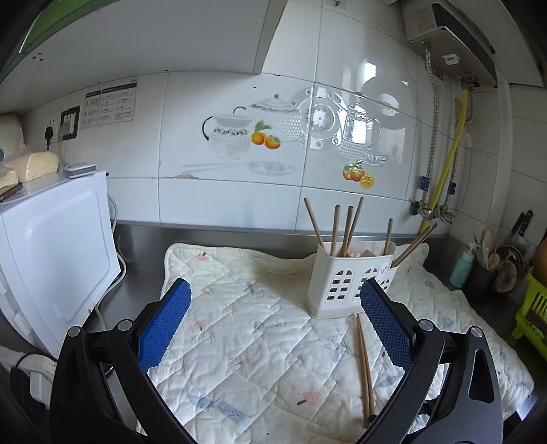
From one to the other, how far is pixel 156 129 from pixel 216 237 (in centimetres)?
28.3

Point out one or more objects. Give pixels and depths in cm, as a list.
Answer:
- quilted mat (259, 328): 34.1 cm

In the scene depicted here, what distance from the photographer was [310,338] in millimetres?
328

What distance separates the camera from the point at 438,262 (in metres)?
0.642

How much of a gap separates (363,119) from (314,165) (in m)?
0.181

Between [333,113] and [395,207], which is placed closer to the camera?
[333,113]

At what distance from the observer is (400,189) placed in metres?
0.530

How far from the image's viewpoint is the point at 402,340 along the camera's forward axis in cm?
6.2

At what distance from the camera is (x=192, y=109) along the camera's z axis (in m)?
0.379

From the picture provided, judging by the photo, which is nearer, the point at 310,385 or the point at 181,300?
the point at 181,300

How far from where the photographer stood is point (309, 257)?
19.47 inches

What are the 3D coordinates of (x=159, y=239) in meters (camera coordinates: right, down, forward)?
(-0.278, 0.044, 0.448)

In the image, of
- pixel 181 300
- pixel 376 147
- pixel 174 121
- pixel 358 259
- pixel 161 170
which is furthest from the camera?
pixel 376 147

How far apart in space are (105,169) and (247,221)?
389 millimetres

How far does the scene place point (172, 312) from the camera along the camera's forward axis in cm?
8.5

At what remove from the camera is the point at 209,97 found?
376mm

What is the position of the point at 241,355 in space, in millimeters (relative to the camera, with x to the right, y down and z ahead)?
(-54, 211, 280)

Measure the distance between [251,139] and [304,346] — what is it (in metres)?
0.417
